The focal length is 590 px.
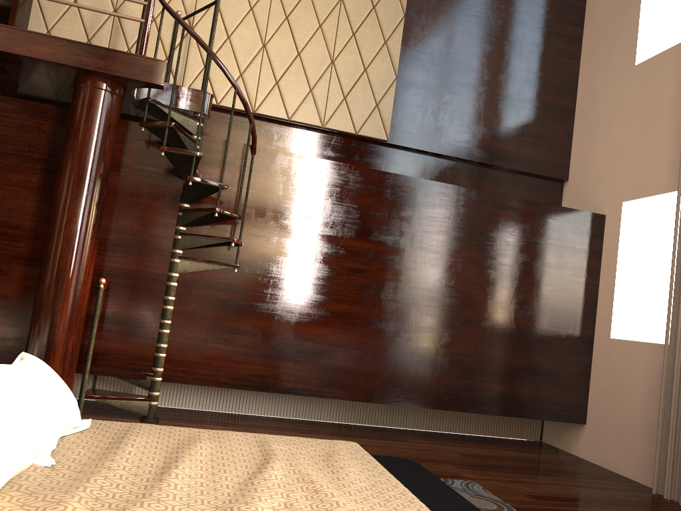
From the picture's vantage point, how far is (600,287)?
5.01m

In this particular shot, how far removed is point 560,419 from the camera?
487 cm

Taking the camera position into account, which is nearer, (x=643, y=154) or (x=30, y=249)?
(x=30, y=249)

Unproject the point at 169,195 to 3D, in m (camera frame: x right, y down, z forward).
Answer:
(-1.22, -0.43, 4.22)

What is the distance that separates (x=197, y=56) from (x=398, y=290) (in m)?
2.54

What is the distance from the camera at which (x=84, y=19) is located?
184 inches

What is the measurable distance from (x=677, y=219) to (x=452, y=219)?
1.59m

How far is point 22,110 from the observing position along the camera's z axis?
13.2 ft

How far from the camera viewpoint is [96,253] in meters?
4.07

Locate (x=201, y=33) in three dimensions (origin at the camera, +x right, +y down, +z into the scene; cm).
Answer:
(-115, -184, 490)

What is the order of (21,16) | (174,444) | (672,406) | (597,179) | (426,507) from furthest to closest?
(597,179), (21,16), (672,406), (174,444), (426,507)

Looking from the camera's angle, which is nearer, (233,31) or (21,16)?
(21,16)

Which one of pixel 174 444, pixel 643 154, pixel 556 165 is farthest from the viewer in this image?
pixel 556 165

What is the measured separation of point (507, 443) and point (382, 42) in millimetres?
3699

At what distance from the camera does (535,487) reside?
147 inches

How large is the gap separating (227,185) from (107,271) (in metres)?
1.04

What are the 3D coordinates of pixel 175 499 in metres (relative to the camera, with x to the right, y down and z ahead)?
(-0.43, 0.64, 1.54)

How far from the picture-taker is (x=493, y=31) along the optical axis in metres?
5.60

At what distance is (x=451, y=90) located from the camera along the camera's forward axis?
5455mm

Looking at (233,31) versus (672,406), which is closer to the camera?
(672,406)

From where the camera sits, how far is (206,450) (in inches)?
80.9

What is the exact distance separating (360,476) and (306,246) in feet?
8.41

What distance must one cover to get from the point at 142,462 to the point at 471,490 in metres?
2.23
